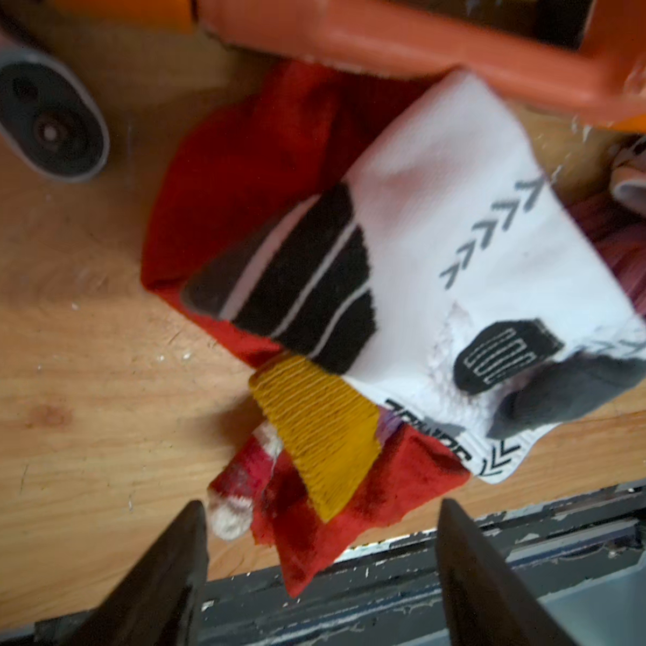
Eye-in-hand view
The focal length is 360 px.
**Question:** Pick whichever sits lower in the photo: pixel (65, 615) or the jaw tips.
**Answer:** In the photo, pixel (65, 615) appears lower than the jaw tips.

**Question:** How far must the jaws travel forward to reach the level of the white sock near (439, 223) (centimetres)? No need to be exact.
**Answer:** About 5 cm, forward only.

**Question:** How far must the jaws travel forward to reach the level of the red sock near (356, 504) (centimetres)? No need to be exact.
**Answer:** About 5 cm, forward only.

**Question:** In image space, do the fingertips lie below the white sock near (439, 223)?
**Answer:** Yes.

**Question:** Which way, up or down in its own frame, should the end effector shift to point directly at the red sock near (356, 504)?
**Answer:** In the gripper's own frame, pointing straight at the red sock near (356, 504) requires the gripper to move down.

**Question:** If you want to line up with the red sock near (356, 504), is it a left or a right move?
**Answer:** It's right for the red sock near (356, 504).

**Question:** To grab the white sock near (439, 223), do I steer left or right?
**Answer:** Looks like right.

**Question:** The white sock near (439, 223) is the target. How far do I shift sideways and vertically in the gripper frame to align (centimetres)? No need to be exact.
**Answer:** Move the gripper 4 cm right and 6 cm up.

